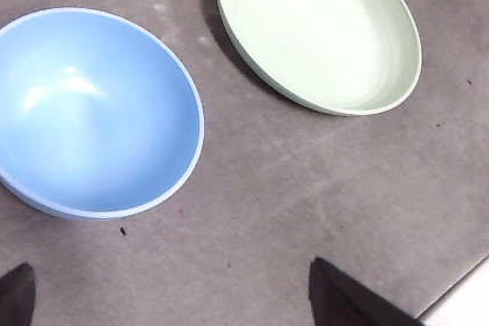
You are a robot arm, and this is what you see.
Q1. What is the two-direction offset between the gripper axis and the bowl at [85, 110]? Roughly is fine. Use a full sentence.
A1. To center the bowl at [85, 110] on the tool axis, the gripper moves 0.06 meters left and 0.03 meters down.

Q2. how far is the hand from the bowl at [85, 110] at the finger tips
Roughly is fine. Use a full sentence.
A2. Right now, the bowl at [85, 110] is 0.25 meters from the gripper tips.

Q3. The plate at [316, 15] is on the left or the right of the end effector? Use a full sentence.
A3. In the photo, the plate at [316, 15] is found to the right of the gripper.

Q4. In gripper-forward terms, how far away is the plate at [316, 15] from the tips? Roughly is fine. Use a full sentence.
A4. Along where the gripper points, the separation between its tips and the plate at [316, 15] is 0.39 meters.

